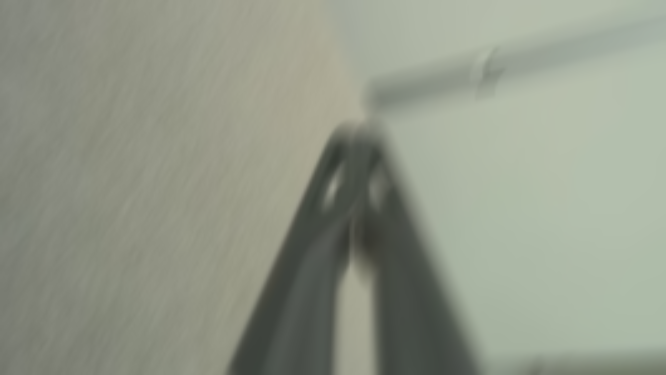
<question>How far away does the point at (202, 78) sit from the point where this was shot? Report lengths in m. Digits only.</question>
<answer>0.223</answer>
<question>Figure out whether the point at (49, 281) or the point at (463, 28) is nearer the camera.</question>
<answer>point at (49, 281)</answer>
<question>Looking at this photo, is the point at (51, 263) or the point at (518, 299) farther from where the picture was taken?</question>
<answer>point at (518, 299)</answer>
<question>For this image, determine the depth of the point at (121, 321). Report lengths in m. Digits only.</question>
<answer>0.172</answer>
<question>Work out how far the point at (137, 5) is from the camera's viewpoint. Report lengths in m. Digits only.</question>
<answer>0.191</answer>
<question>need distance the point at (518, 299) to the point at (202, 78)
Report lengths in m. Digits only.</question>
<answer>1.149</answer>
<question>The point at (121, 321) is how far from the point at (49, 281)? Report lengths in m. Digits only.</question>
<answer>0.032</answer>
